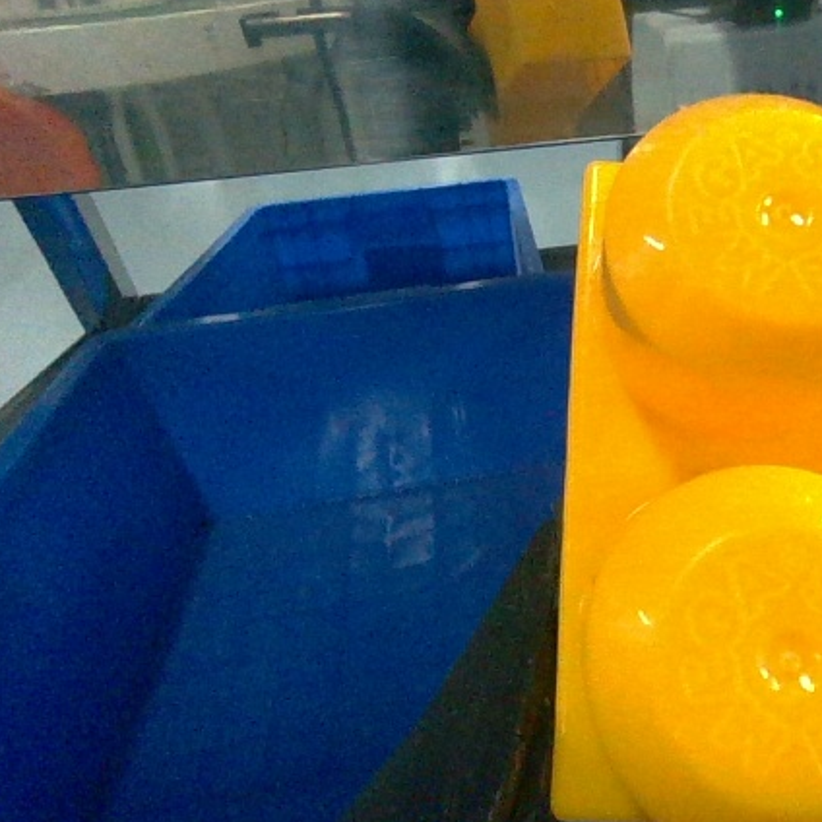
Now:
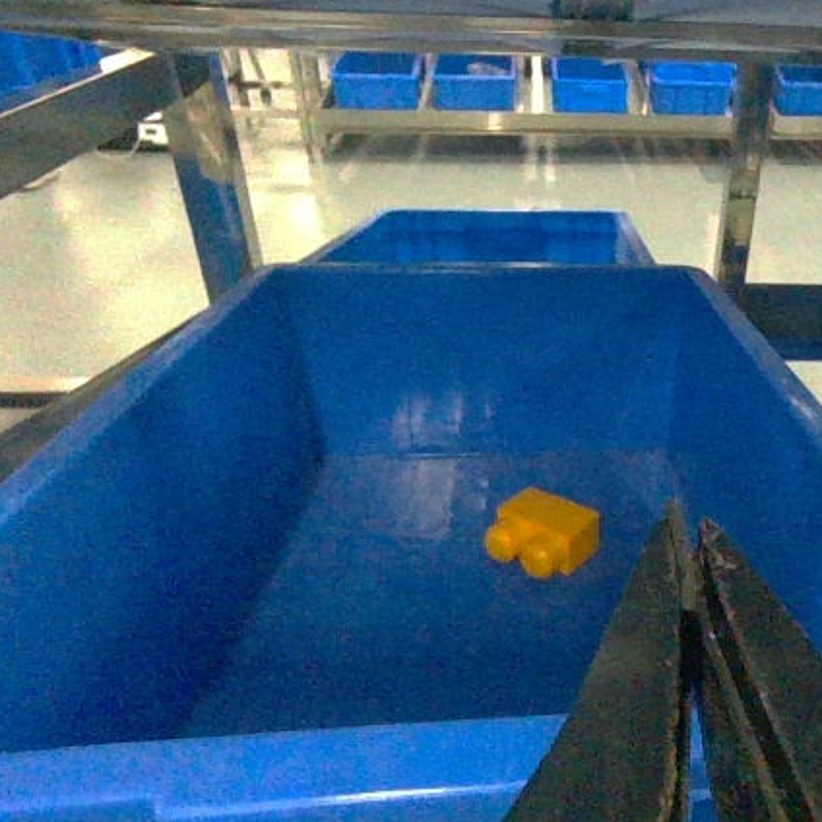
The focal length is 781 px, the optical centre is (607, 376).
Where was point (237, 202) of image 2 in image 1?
[85, 223]
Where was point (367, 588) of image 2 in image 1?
[261, 681]
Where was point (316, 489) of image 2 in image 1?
[203, 562]
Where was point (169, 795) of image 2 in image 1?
out of view
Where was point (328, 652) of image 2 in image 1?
[221, 770]
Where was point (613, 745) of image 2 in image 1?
on the gripper
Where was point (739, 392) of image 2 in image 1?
hidden
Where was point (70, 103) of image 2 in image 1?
out of view
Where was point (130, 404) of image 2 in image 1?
out of view
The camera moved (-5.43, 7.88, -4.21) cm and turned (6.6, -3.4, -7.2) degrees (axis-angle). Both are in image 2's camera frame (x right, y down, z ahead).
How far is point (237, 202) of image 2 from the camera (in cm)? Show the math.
Match in image 1: (85, 223)
Lens distortion: small
With the camera's turn undone = (85, 223) rotated by (-6.6, 3.4, 7.2) degrees = (175, 261)
Disparity in x = 175 − 237 = -62 px
Pixels from centre = 175 − 607 = -432 px
Depth = (focal length × move right − pixels from centre × move ahead) ÷ disparity = (781 × (-5.43) − (-432) × (-4.21)) ÷ (-62) = (-4240.83 − 1818.72) ÷ (-62) = -6059.55 ÷ (-62) = 97.7 cm
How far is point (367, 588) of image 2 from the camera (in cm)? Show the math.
Match in image 1: (261, 681)
Lens distortion: small
With the camera's turn undone = (261, 681) rotated by (-6.6, 3.4, 7.2) degrees = (258, 735)
Disparity in y = 735 − 588 = 147 px
Pixels from centre = 735 − 376 = 359 px
Depth = (focal length × move down − pixels from centre × move ahead) ÷ disparity = (781 × 7.88 − 359 × (-4.21)) ÷ 147 = (6154.28 − (-1511.39)) ÷ 147 = 7665.67 ÷ 147 = 52.1 cm
